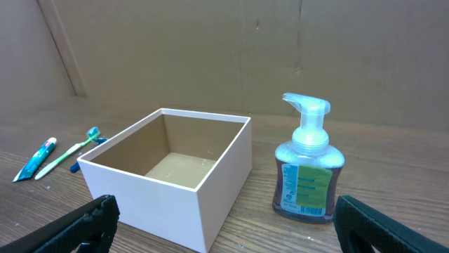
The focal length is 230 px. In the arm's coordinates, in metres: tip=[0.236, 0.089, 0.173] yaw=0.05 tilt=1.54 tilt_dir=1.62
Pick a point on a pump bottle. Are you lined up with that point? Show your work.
Pump bottle: at (309, 160)
Going straight down, the gripper lands: below the picture
Error right in the picture ≈ 0.097 m
Error up in the picture ≈ 0.153 m
Picture right, in the arm's axes = (cos(yaw), sin(yaw)) = (cos(0.05), sin(0.05)) = (0.999, 0.050)
Picture up, in the arm's axes = (-sin(yaw), cos(yaw)) = (-0.050, 0.999)
Move = error right × picture right + error up × picture up = 0.097 × (0.999, 0.050) + 0.153 × (-0.050, 0.999) = (0.089, 0.158) m
Target = tip + move = (0.236, 0.089) + (0.089, 0.158) = (0.325, 0.247) m
Distance to move = √(0.089² + 0.158²) = 0.181 m
Lined up (within 0.02 m)? 0.181 ≥ 0.02, so no
